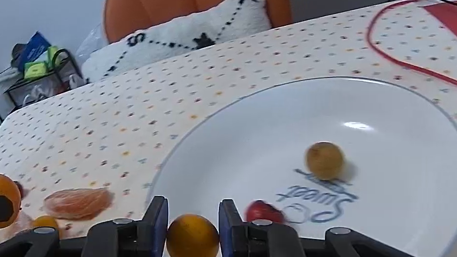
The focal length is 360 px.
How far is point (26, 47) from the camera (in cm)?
198.9
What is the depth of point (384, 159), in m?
0.23
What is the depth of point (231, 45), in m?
0.53
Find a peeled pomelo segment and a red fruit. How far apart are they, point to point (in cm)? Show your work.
Peeled pomelo segment: pixel (68, 203), depth ≈ 30.2 cm
Red fruit: pixel (259, 209), depth ≈ 21.4 cm
Difference in the image plane ≈ 15.3 cm
Depth difference = 30.2 - 21.4 = 8.8 cm
Total distance = sqrt(difference in the image plane^2 + depth difference^2) = sqrt(15.3^2 + 8.8^2) = 17.7 cm
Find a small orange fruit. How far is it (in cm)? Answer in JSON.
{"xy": [191, 235], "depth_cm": 12.2}
